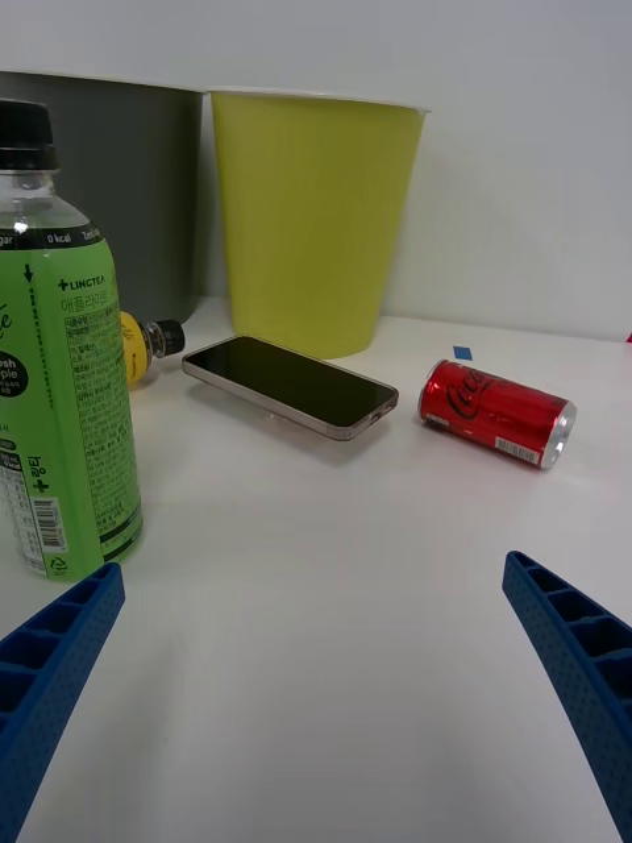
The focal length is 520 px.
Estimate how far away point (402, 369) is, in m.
0.522
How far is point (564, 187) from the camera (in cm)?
57.5
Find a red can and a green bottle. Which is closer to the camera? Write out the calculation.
Red can: pixel (539, 428), depth ≈ 35.7 cm
Green bottle: pixel (69, 481), depth ≈ 22.5 cm
Comparison: 22.5 < 35.7
Answer: green bottle
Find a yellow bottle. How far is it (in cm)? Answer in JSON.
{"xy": [138, 344], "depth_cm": 41.6}
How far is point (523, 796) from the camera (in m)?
0.189
